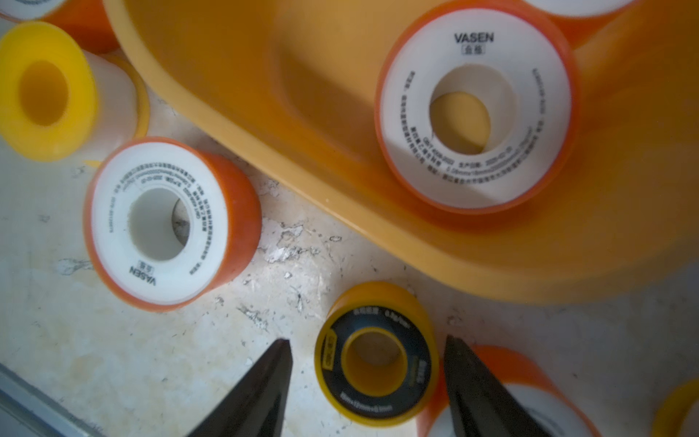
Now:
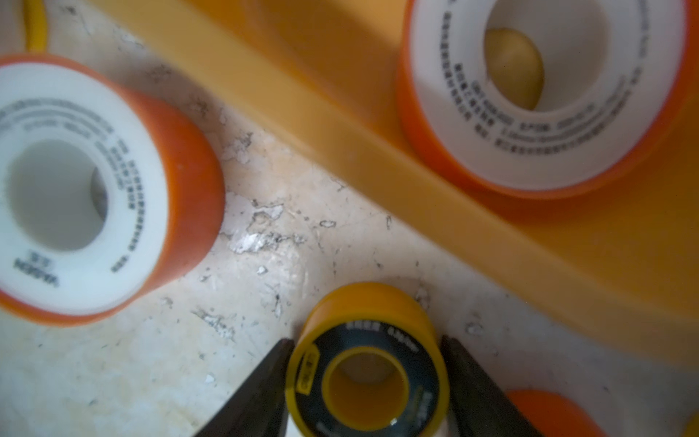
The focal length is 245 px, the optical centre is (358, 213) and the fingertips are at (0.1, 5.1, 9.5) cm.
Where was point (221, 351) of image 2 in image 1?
[257, 340]
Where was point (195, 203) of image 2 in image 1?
[242, 226]
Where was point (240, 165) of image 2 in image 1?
[272, 198]
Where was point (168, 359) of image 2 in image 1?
[219, 346]
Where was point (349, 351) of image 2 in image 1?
[358, 332]
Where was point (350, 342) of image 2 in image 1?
[358, 324]
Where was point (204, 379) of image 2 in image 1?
[245, 362]
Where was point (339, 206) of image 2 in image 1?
[344, 225]
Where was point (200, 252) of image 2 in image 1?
[244, 262]
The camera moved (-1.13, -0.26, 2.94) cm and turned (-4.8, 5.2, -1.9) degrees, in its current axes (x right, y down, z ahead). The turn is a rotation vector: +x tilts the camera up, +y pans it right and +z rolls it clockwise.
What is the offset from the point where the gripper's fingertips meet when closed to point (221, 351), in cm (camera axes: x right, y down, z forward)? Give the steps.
Match in image 1: (257, 340)
Lens distortion: small
Without the rotation = (257, 340) rotated by (4.8, -5.2, 1.9) degrees = (231, 316)
Parallax in y = 316 − 351 = -35 px
Pixels from centre = 316 − 213 = 103 px
Depth = (focal length × move down − pixels from centre × move ahead) / parallax = (245 × (-0.26) − 103 × 2.94) / (-35) = (-63.7 − 302.82) / (-35) = -366.52 / (-35) = 10.5 cm
Right of the camera ≈ -5.9 cm
Down from the camera ≈ 5.6 cm
Offset = (right, down, depth) − fingertips = (-5.9, 5.6, 10.5) − (0.1, 5.1, 9.5) = (-6.0, 0.5, 1.0) cm
Between the fingers? no
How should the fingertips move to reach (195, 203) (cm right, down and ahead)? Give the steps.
Match in image 1: (242, 226)
Lens distortion: small, but non-square pixels can throw off triangulation
Depth ≈ 7.6 cm
Right of the camera = (x − centre x) × depth / focal length = (195 − 358) × 7.6 / 245 = -5.1 cm
Down from the camera = (y − centre y) × depth / focal length = (203 − 213) × 7.6 / 245 = -0.3 cm
Offset = (right, down, depth) − fingertips = (-5.1, -0.3, 7.6) − (0.1, 5.1, 9.5) = (-5.2, -5.4, -1.9) cm
Between the fingers? no
